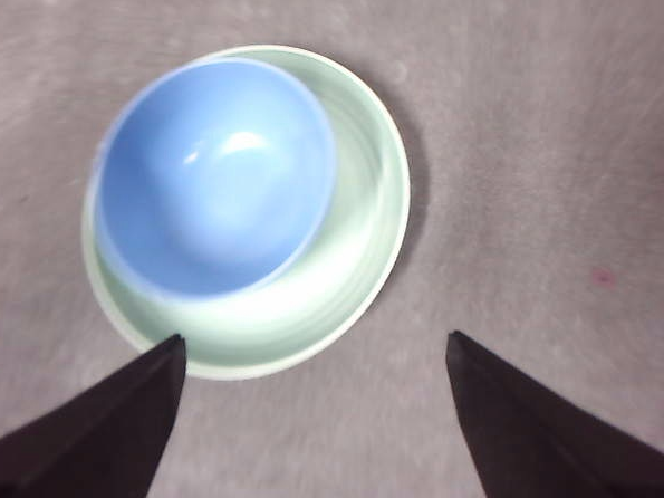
quick check: the blue bowl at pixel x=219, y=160 left or right of the tool tip Answer: It's left for the blue bowl.
quick check: the green plate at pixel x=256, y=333 left or right of the tool tip Answer: It's left for the green plate.
What's the forward offset of the green plate from the fingertips along the tool axis (inches)? Answer: About 6.0 inches.
Given the gripper's current pointing direction, how far ahead of the fingertips is the blue bowl (inches)? Answer: Close to 8.9 inches.
